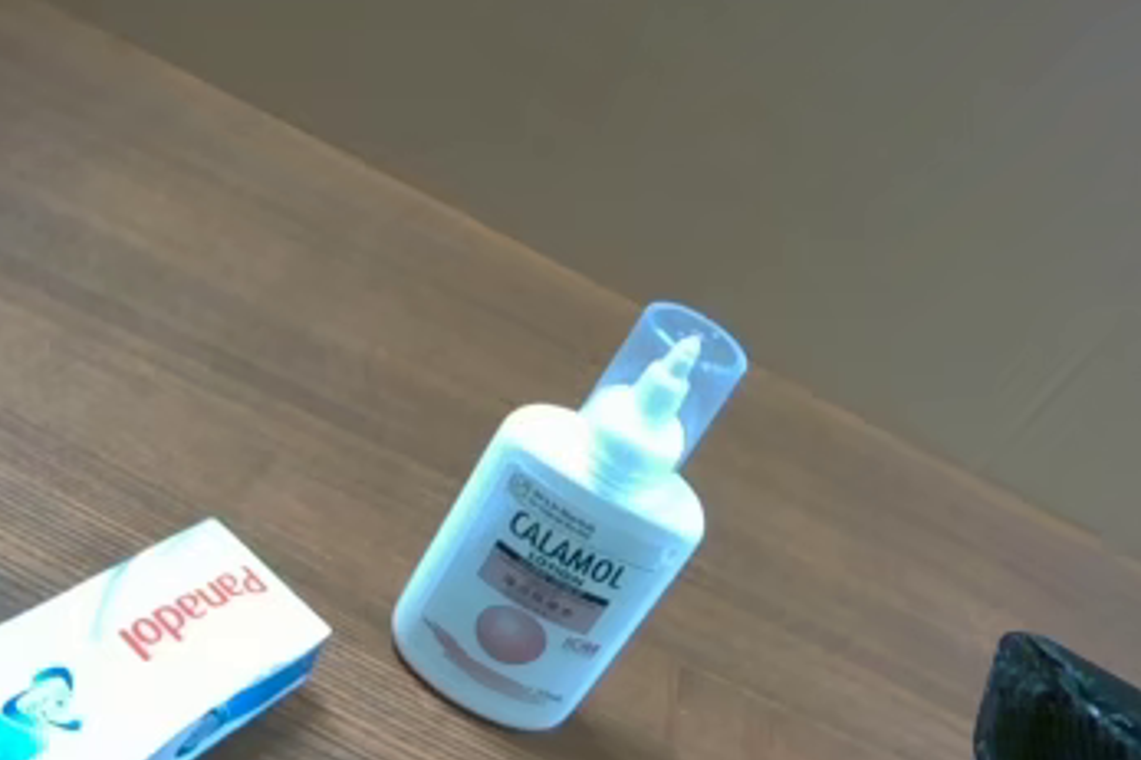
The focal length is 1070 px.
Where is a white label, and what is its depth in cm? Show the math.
Location: (554, 570)
Endpoints: (458, 546), (620, 634)
Span in pixels = √((620 - 458)² + (634 - 546)²) = 184 px
Physical span ≈ 5.2 cm
Depth = focal length · physical span / span in pixels = 1070 · 5.2 / 184 = 30.2 cm
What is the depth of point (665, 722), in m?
0.356
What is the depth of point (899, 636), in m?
0.459
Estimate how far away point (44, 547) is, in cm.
30.7
